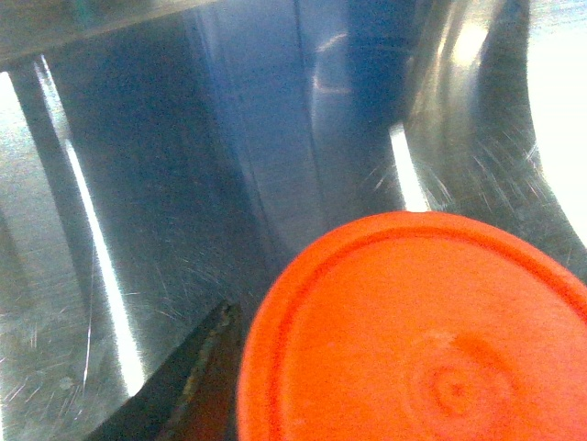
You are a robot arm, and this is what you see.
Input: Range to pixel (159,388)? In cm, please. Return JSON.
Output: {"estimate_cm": 6.6}
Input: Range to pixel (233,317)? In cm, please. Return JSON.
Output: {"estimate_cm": 8.2}
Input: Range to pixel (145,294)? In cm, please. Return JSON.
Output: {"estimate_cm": 14.5}
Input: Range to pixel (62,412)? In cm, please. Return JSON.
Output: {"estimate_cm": 11.8}
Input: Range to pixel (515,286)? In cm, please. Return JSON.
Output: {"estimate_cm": 6.6}
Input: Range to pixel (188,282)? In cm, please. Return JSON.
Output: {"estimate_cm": 15.0}
